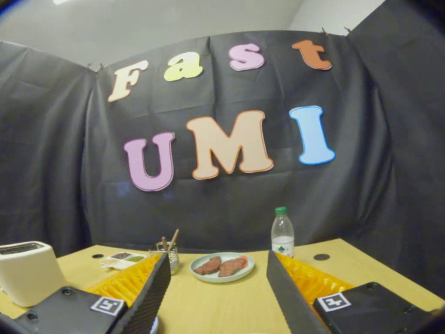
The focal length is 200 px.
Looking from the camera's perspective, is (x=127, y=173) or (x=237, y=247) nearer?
(x=237, y=247)

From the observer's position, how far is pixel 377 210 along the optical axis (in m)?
0.714

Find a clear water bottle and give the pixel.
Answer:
[283, 233]

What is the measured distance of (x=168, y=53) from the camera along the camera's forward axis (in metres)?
1.095

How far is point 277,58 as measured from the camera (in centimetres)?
96.2

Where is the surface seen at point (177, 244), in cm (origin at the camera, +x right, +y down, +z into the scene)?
(-22.8, 44.4, 90.2)

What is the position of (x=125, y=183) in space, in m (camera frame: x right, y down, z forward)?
(-0.540, 0.100, 0.997)

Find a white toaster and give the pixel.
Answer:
(24, 271)

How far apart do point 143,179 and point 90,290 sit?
38.49 inches

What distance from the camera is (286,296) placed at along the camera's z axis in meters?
0.087

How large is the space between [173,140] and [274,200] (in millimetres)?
600

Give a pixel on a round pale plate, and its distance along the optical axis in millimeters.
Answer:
(222, 268), 540 millimeters

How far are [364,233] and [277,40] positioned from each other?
4.513ft

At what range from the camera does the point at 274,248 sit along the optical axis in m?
0.481

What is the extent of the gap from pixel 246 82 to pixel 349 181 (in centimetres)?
77.1

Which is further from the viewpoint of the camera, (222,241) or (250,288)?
(222,241)

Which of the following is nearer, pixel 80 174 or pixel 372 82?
pixel 372 82

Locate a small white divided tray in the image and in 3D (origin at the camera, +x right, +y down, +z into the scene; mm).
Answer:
(123, 260), at (-403, 424, 632)

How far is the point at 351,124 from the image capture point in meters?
0.803

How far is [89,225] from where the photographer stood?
987 millimetres

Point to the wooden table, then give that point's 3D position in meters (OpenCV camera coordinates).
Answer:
(216, 310), at (-0.014, 0.374, 0.335)

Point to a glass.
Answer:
[171,254]

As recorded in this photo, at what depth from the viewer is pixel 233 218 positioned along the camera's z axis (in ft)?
2.871
